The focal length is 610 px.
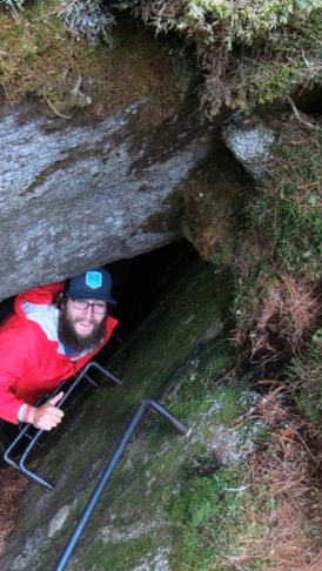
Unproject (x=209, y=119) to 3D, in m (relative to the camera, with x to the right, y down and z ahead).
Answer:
(0.24, -0.82, 3.25)

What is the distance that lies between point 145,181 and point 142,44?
0.95m

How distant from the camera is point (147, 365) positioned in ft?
12.9

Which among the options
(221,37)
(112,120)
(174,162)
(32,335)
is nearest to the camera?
(221,37)

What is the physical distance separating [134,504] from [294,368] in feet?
3.58

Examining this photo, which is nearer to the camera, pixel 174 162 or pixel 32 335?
pixel 174 162

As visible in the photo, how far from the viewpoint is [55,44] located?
2.55 meters

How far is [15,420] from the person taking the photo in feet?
14.5

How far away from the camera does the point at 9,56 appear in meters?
2.47

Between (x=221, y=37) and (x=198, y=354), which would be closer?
(x=221, y=37)

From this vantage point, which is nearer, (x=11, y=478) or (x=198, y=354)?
(x=198, y=354)

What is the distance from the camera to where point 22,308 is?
4505 millimetres

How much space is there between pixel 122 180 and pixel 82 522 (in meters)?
1.86

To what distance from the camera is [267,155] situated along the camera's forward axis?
10.6ft

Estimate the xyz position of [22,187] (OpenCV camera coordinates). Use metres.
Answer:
(-0.69, -0.48, 3.11)

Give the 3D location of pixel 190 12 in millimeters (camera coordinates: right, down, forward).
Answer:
(99, -936, 2291)

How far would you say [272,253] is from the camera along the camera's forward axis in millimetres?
3203

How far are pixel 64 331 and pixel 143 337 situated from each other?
598 mm

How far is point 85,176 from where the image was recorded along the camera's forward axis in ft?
10.9

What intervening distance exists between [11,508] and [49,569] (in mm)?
1385

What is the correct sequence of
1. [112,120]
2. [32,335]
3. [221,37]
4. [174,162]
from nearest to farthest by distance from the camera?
1. [221,37]
2. [112,120]
3. [174,162]
4. [32,335]

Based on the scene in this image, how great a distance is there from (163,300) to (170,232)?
2.23 ft

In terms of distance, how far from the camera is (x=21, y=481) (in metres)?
4.78
